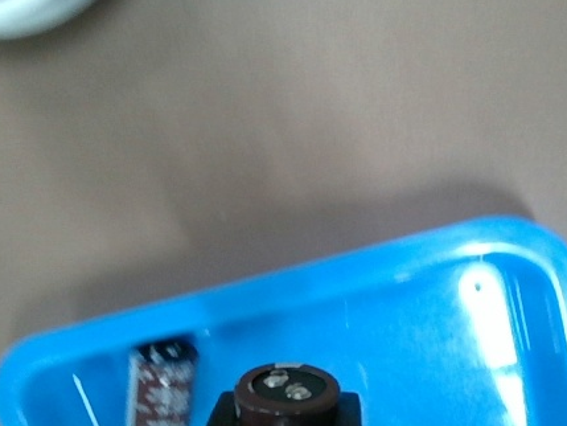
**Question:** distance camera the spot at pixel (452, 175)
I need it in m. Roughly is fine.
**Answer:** 0.22 m.

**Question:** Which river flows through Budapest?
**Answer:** The Danube flows through Budapest.

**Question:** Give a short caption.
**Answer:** Gripper at work over a plastic tray

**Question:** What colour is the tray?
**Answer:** The tray is bright blue.

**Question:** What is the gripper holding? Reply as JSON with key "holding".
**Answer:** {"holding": "dark round part with two shiny metal spots on top"}

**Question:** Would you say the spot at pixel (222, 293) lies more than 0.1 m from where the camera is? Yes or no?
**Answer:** Yes.

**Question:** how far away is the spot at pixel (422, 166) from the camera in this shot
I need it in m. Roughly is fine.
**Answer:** 0.22 m.

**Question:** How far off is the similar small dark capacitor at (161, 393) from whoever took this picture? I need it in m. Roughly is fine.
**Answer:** 0.22 m.

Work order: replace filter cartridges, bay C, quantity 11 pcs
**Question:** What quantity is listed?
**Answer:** 11 pcs

